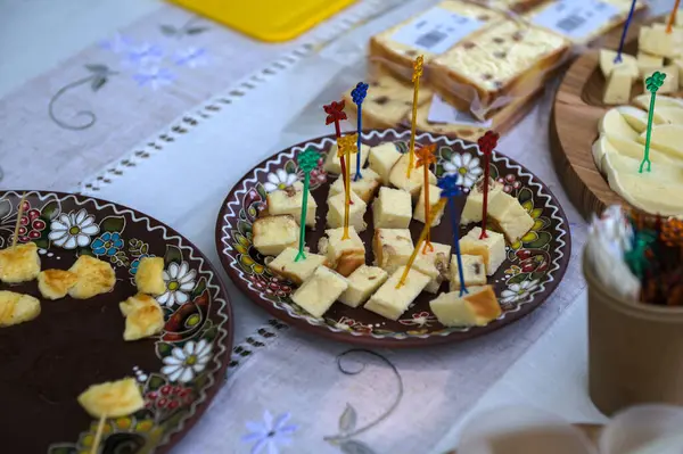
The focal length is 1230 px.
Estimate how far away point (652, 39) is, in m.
0.984
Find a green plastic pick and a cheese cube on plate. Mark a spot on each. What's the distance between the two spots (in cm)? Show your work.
Green plastic pick: at (306, 167), depth ≈ 76.9 cm
Cheese cube on plate: at (467, 307), depth ≈ 73.0 cm
Gap across the image ≈ 12.8 cm
Depth gap = 76.9 - 73.0 = 3.9 cm
Distance = sqrt(gap across the image^2 + depth gap^2) = sqrt(12.8^2 + 3.9^2) = 13.4 cm
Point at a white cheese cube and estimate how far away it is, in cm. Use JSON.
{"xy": [395, 296], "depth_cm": 76.3}
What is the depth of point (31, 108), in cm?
99.1
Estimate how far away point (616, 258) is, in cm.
64.5
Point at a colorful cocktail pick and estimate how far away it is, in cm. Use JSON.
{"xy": [414, 110], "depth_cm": 83.9}
